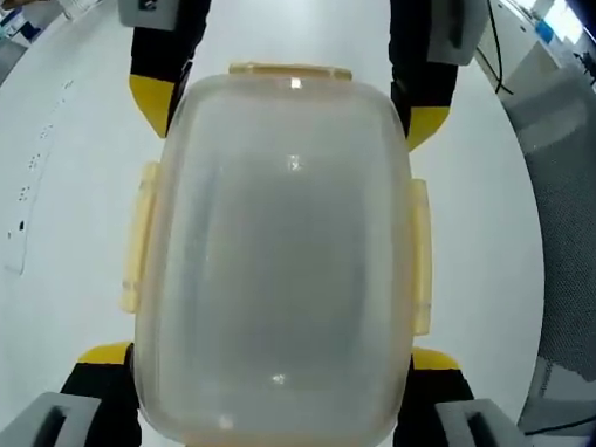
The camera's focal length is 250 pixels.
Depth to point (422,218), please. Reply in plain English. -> I'd estimate 4.7 inches.
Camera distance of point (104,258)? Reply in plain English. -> About 5.7 inches from the camera.
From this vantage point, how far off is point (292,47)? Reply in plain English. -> Estimated at 8.1 inches.
